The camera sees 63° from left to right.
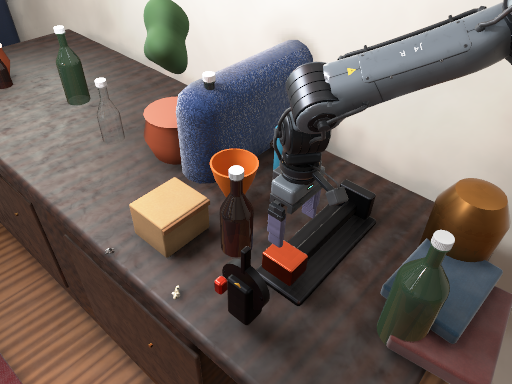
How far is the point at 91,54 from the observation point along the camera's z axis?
5.940ft

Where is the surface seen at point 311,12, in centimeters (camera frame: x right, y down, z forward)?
(16.1, -52.1, 120.7)

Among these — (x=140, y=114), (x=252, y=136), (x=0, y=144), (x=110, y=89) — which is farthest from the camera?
(x=110, y=89)

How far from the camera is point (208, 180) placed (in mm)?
1165

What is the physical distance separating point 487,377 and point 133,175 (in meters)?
0.961

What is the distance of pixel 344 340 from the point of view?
0.820 meters

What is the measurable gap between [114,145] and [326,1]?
0.760 meters

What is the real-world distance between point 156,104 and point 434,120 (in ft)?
2.580

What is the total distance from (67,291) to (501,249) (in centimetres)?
166.9

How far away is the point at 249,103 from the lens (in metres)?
1.122

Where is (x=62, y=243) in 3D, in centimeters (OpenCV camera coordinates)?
(-66.1, 17.6, 141.9)

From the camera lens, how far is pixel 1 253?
79.55 inches

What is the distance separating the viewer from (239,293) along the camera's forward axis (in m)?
0.747

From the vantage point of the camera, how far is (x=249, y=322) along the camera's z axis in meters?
0.797

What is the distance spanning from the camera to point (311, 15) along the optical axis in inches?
47.73

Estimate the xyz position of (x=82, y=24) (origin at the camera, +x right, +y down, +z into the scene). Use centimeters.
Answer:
(-87.7, -84.7, 210.2)

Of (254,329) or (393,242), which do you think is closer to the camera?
(254,329)

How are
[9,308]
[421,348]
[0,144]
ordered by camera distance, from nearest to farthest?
[421,348] → [0,144] → [9,308]

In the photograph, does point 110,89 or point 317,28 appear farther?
point 110,89

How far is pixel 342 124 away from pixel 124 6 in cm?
112.6

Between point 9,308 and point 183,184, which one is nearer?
point 183,184

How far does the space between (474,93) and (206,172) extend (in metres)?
0.710

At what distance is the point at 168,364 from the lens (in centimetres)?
122.5
